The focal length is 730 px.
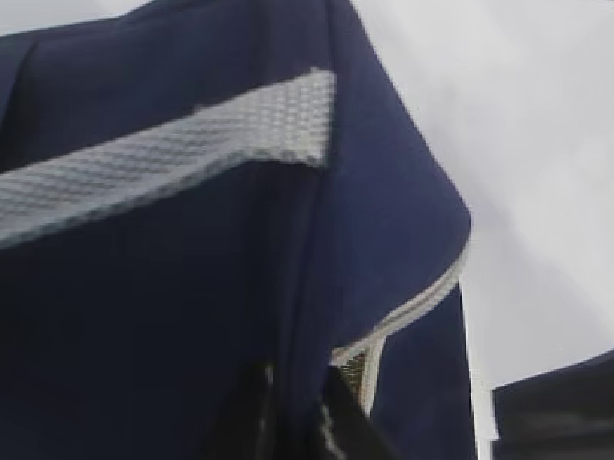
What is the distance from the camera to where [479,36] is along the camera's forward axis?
0.555 m

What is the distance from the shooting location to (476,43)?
0.549 m

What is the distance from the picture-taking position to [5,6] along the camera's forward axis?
1.143ft

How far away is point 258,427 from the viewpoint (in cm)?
9.4

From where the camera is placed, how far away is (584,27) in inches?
25.22

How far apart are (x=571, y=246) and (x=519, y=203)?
0.172 feet

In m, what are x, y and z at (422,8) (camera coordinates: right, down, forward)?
(0.082, -0.159, 0.528)

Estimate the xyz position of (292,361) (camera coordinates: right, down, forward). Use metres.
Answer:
(-0.002, 0.019, 0.108)

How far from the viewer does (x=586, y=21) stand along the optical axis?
0.645 meters

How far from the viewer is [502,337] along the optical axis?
46.3 cm

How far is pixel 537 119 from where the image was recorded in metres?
0.558

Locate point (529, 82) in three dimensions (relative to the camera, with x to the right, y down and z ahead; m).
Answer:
(0.170, -0.113, 0.569)

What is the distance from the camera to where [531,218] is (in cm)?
51.6
